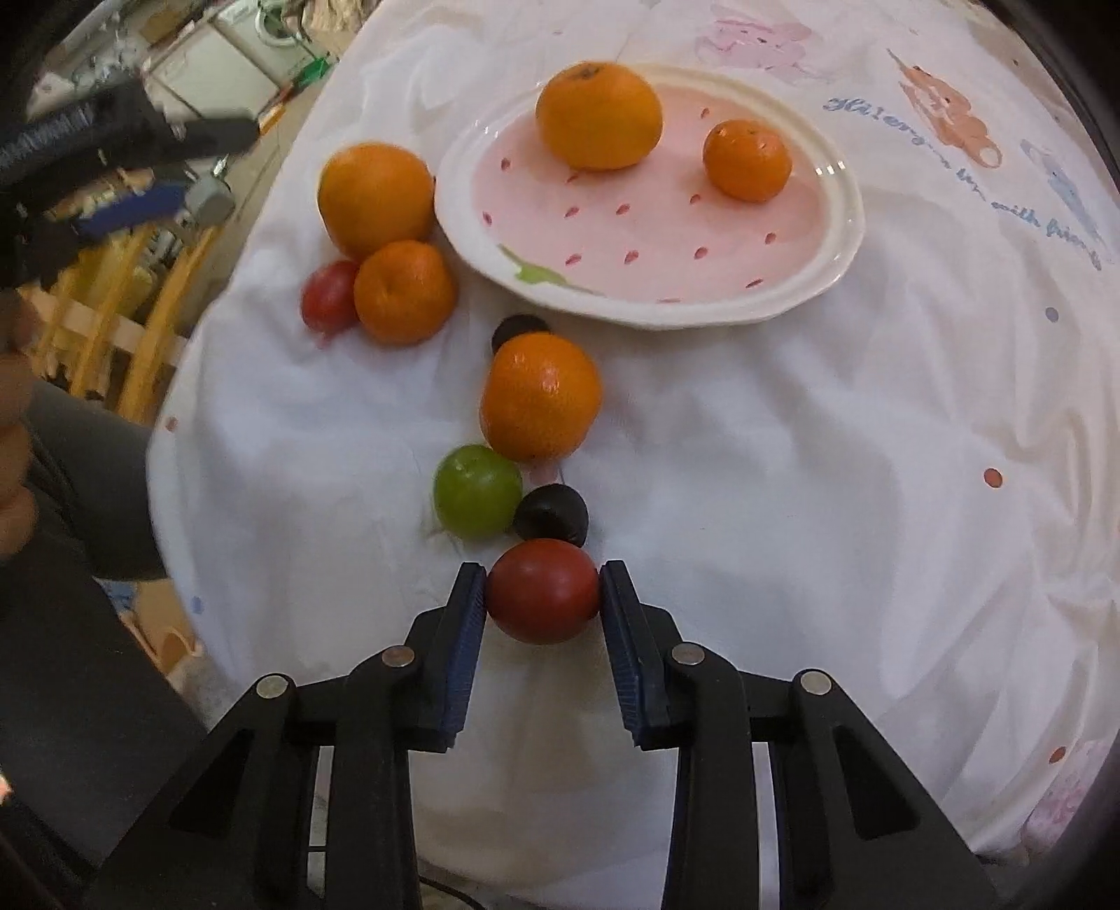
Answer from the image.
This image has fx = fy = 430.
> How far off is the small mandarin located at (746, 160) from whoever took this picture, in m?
approx. 0.138 m
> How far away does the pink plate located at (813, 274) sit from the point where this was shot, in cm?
approx. 12.7 cm
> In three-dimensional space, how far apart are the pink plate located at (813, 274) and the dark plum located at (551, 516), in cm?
approx. 13.2 cm
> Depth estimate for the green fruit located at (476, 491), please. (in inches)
approx. 5.3 in
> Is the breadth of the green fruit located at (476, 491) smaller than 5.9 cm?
yes
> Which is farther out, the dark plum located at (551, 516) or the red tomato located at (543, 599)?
the dark plum
